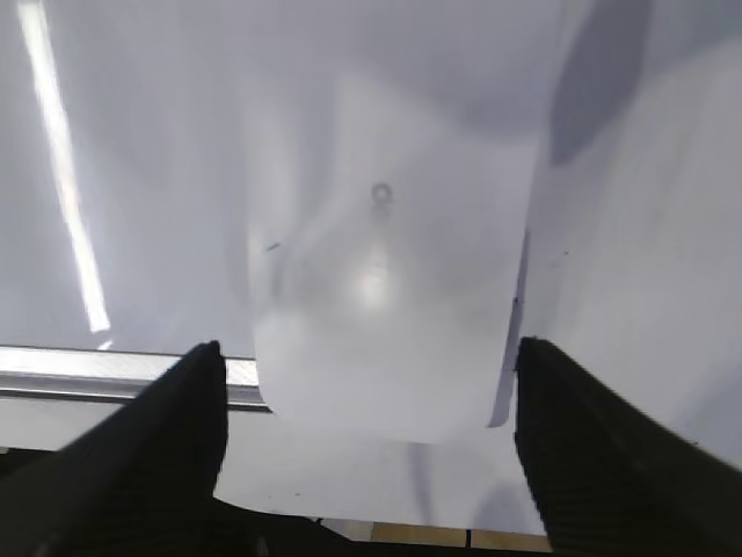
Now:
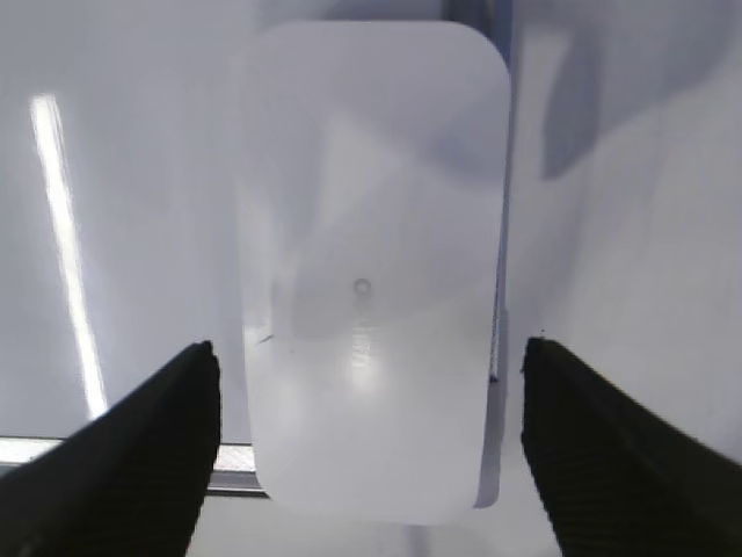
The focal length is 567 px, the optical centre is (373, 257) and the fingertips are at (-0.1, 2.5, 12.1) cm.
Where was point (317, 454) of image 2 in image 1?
[324, 373]
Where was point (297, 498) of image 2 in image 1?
[301, 414]
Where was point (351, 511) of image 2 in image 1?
[358, 428]
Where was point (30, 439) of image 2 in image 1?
[29, 347]
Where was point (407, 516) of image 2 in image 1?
[415, 435]
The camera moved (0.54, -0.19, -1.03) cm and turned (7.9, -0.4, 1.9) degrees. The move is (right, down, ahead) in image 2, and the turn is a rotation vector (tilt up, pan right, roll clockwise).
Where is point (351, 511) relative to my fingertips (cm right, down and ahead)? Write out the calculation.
In image 1: (358, 428)
Lens distortion: small
Corrected for the turn = (358, 428) rotated by (-7.9, 0.4, -1.9) degrees = (369, 518)
Shift in x = 369 - 351 = 18 px
Pixels from centre = 369 - 373 = -4 px
Depth = (focal length × move right - pixels from centre × move ahead) / shift = (567 × 0.54 - (-4) × (-1.03)) / 18 = (306.18 - 4.12) / 18 = 302.06 / 18 = 16.8 cm
Right of the camera = (x - centre x) × depth / focal length = (351 - 373) × 16.8 / 567 = -0.7 cm
Down from the camera = (y - centre y) × depth / focal length = (511 - 257) × 16.8 / 567 = 7.5 cm
Offset = (right, down, depth) - fingertips = (-0.7, 7.5, 16.8) - (-0.1, 2.5, 12.1) = (-0.6, 5.0, 4.7) cm
Between the fingers? no
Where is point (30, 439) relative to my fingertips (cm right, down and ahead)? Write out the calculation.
In image 1: (29, 347)
Lens distortion: small
Corrected for the turn = (29, 347) rotated by (-7.9, 0.4, -1.9) degrees = (28, 441)
Shift in x = 28 - 30 = -2 px, too small to triangulate
Estimated depth ≈ 21.0 cm
Right of the camera = (x - centre x) × depth / focal length = (30 - 373) × 21.0 / 567 = -12.7 cm
Down from the camera = (y - centre y) × depth / focal length = (439 - 257) × 21.0 / 567 = 6.7 cm
Offset = (right, down, depth) - fingertips = (-12.7, 6.7, 21.0) - (-0.1, 2.5, 12.1) = (-12.6, 4.2, 8.9) cm
Between the fingers? no
